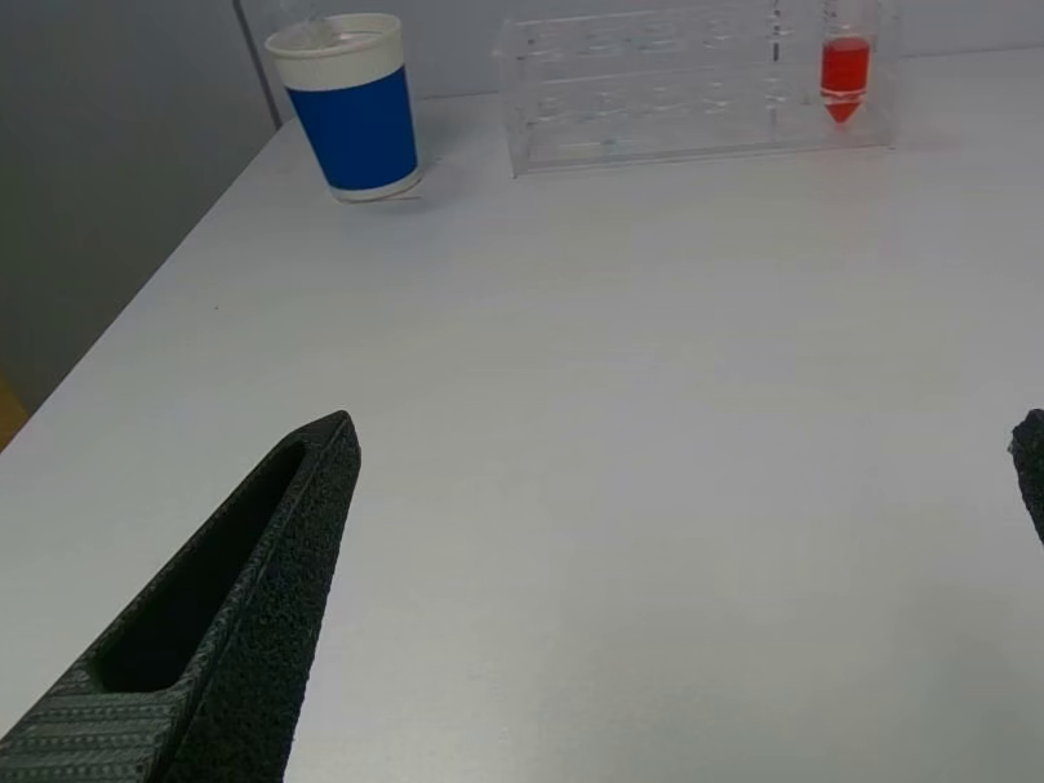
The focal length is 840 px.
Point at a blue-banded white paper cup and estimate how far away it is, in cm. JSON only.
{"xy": [341, 69], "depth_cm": 47.2}
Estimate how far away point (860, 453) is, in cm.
31.3
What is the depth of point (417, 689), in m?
0.250
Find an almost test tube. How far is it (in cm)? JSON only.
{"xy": [840, 75], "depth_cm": 50.5}
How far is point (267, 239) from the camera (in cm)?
50.6
